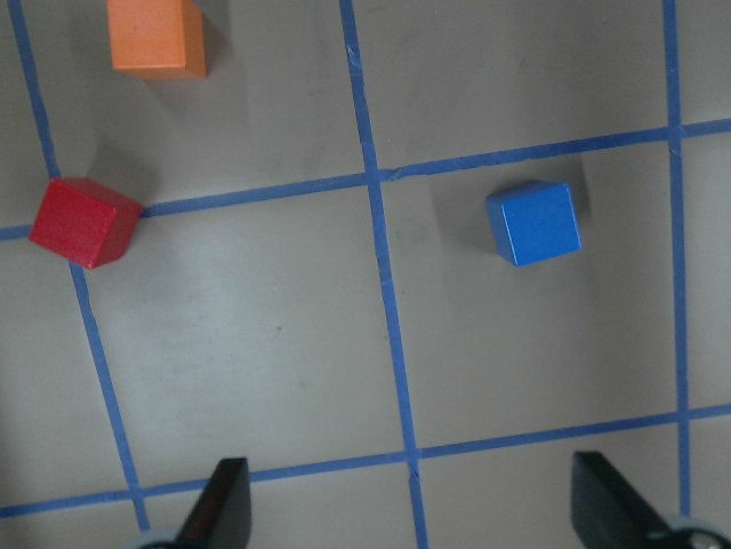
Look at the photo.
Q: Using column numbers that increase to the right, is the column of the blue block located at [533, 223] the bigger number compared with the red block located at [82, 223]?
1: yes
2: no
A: 1
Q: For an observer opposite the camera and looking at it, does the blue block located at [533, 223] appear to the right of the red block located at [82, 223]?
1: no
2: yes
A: 1
